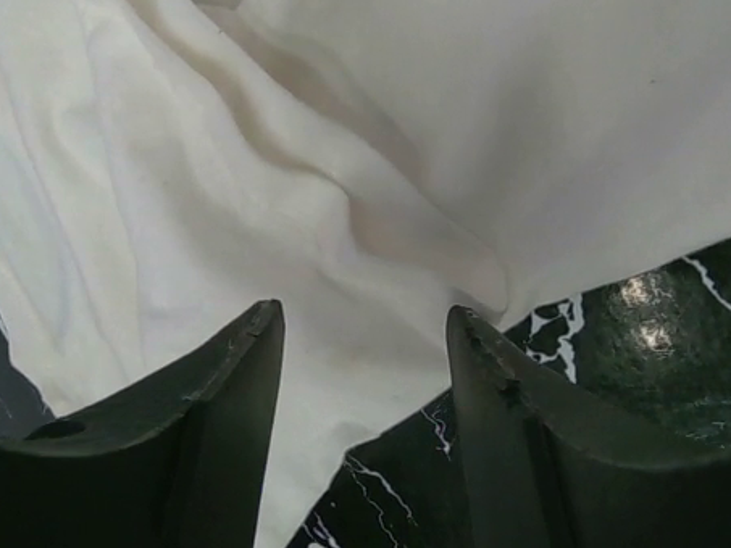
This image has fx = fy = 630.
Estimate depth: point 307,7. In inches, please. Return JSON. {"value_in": 6.4}
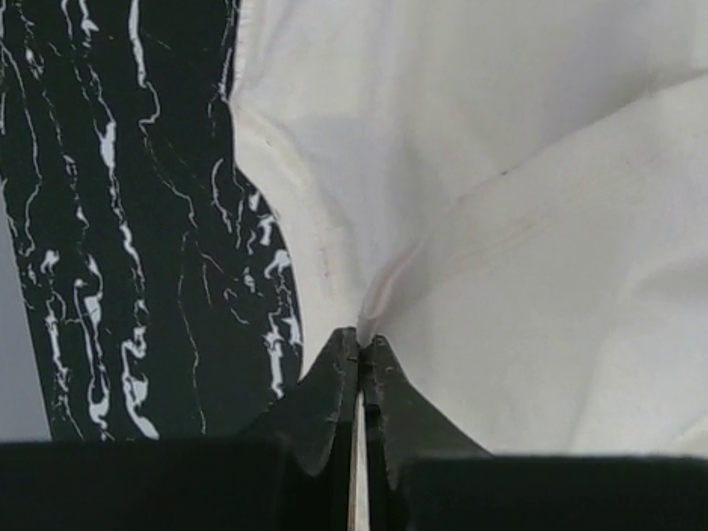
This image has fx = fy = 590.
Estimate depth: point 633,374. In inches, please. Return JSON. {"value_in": 9.1}
